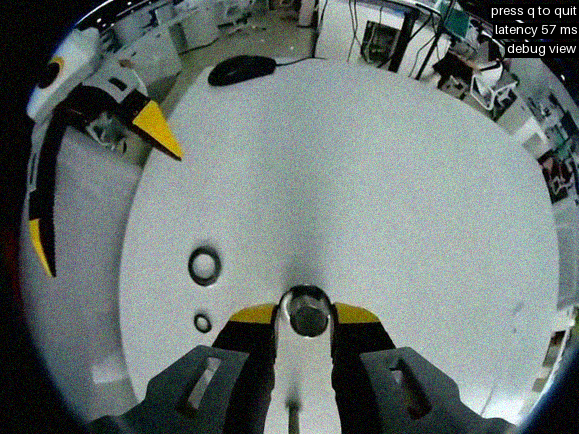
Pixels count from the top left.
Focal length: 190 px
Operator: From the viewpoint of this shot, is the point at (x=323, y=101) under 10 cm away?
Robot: No.
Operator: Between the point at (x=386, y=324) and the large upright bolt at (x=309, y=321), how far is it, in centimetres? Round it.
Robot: 10
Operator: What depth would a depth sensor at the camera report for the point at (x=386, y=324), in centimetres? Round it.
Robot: 14
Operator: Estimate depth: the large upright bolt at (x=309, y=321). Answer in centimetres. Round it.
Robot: 8
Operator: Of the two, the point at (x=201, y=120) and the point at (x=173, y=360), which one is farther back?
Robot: point at (x=201, y=120)
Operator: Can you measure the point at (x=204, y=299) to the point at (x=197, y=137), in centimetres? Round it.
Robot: 19
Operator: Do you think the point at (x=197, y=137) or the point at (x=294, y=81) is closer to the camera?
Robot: point at (x=197, y=137)
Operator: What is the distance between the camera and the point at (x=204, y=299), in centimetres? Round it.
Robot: 15
